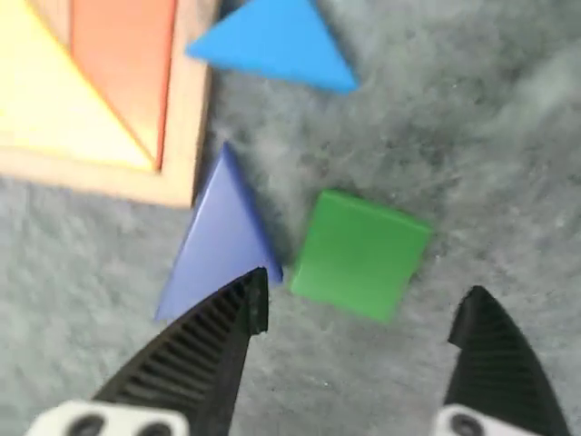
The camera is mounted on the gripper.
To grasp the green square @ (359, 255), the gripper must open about 0.036m.
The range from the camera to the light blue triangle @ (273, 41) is 0.111m.
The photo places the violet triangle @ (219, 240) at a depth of 0.130m.
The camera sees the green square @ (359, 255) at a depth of 0.130m.
